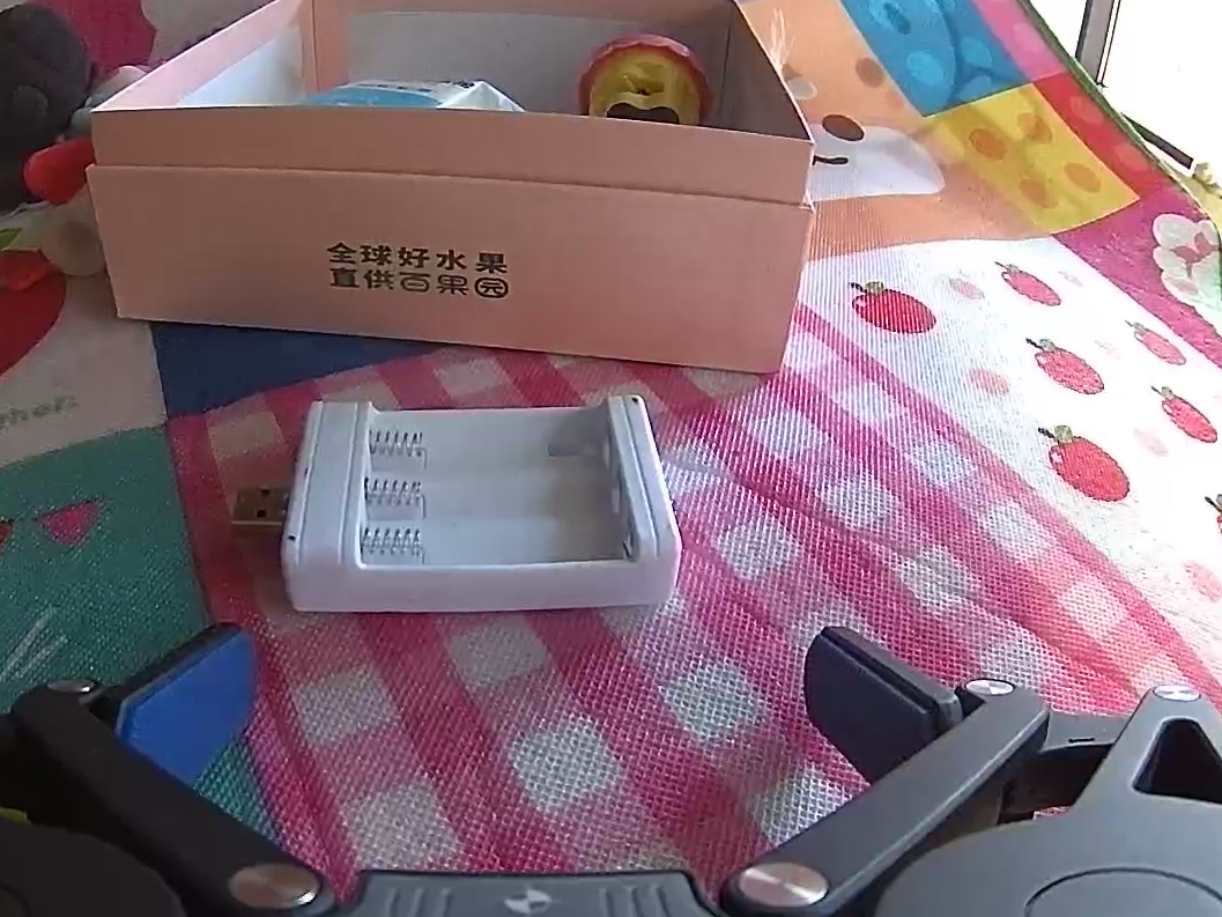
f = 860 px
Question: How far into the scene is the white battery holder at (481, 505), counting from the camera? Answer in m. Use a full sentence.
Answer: Looking through the camera, the white battery holder at (481, 505) is about 0.177 metres away.

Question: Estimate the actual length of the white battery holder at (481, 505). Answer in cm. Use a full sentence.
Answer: The length of the white battery holder at (481, 505) is about 7.5 centimetres.

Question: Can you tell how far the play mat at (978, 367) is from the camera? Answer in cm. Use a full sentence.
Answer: The play mat at (978, 367) has a depth from the camera of 24.4 centimetres.

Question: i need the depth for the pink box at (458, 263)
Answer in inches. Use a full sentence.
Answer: The pink box at (458, 263) appears at a camera distance of 8.7 inches.

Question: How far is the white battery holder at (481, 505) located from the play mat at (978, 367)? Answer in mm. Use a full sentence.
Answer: As the crow flies, the white battery holder at (481, 505) to the play mat at (978, 367) is 169 millimetres.

